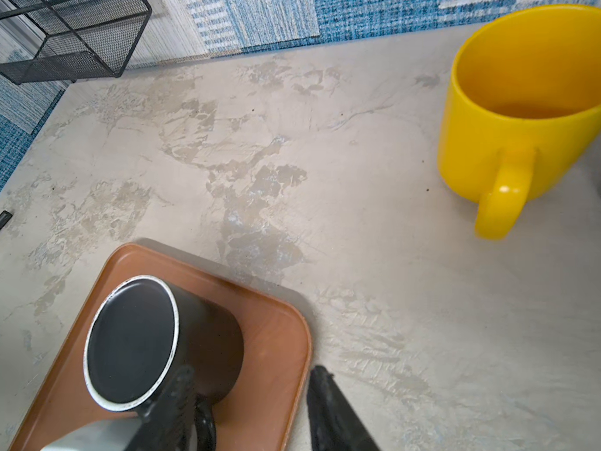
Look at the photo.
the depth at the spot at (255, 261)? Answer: Around 293 mm
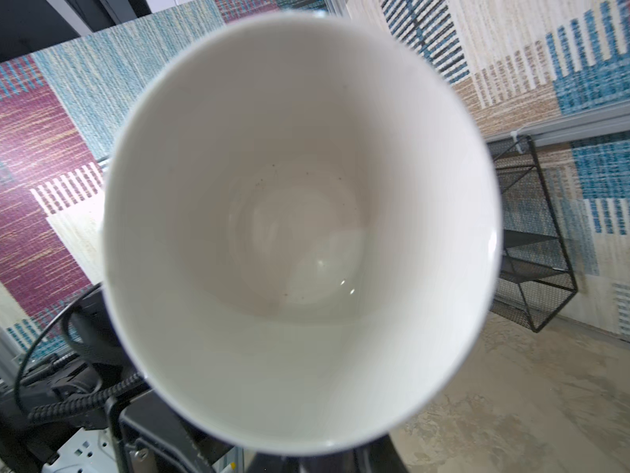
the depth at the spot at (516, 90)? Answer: Around 430 mm
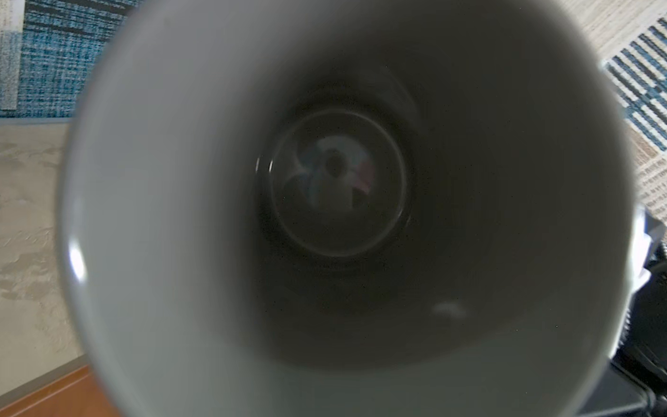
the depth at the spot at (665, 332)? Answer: Around 228 mm
